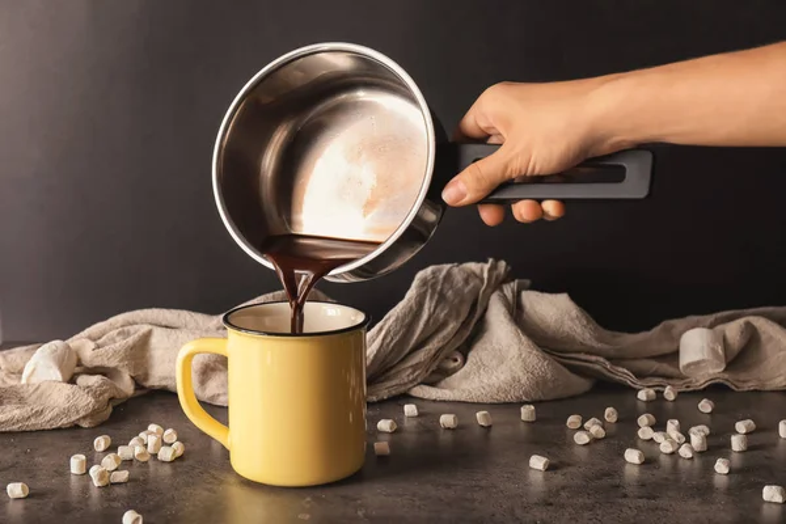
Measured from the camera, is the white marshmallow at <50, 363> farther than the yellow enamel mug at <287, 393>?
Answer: yep
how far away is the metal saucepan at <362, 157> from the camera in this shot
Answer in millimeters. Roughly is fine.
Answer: 947
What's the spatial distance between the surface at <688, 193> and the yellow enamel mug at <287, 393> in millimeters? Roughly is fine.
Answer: 450
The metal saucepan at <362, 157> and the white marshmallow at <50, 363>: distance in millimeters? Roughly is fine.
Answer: 263
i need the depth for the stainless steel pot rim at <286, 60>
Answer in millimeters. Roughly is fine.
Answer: 911
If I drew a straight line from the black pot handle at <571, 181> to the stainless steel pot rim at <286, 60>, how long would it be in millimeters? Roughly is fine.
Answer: 199
